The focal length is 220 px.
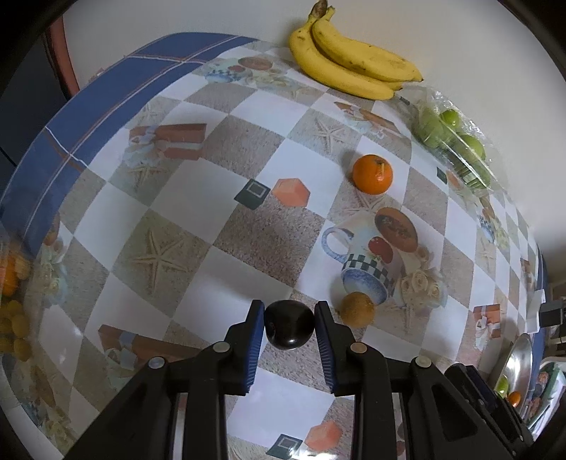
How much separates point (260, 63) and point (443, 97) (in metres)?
0.309

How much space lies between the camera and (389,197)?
0.194m

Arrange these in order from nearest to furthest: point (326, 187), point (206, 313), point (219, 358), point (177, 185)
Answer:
point (219, 358)
point (206, 313)
point (177, 185)
point (326, 187)

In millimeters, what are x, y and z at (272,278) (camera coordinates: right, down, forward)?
(-10, 21, 153)

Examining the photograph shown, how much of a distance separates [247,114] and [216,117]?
0.109ft

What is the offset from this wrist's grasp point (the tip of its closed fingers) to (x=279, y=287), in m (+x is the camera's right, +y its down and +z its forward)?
(-0.005, -0.008, 0.022)

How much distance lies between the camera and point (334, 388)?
0.061 meters

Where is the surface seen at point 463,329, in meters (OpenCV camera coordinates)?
(0.197, 0.090, 0.171)

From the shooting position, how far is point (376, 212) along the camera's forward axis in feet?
0.610

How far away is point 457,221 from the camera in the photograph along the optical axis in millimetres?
208

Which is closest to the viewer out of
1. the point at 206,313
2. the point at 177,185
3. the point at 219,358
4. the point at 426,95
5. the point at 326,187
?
the point at 219,358

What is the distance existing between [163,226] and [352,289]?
154 millimetres

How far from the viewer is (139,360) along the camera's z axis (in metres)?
0.116

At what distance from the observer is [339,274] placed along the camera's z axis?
0.163 meters

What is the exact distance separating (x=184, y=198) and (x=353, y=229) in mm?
141

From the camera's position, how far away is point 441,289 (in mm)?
178

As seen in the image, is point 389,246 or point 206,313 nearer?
point 206,313

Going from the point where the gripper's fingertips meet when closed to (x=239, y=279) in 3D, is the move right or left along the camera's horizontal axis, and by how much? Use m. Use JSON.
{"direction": "left", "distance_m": 0.033}

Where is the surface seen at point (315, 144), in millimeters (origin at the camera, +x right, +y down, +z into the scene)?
(28, -102, 195)

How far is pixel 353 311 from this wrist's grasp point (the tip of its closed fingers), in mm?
46

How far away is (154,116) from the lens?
6.95 inches

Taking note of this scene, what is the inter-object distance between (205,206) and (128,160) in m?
0.106

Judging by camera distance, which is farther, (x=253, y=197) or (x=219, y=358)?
(x=253, y=197)

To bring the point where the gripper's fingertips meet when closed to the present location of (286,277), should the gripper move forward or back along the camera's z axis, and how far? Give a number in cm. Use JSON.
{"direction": "forward", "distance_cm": 2.5}

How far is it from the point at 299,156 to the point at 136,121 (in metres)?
0.195

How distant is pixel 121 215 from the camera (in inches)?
5.65

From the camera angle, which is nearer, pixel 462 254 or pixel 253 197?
pixel 253 197
